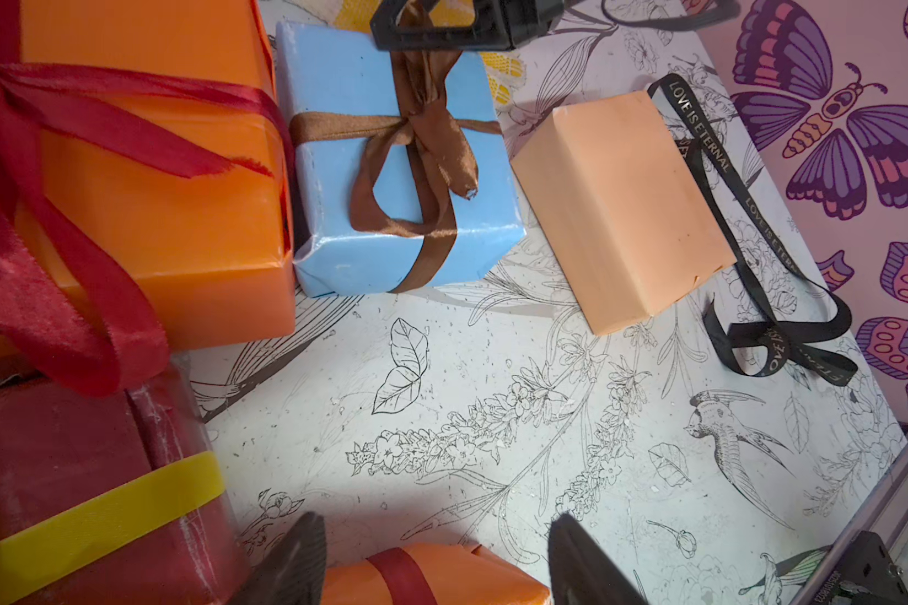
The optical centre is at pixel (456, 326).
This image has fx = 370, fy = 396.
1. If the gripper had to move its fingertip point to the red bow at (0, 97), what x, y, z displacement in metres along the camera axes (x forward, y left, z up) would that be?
0.021, 0.139, 0.118
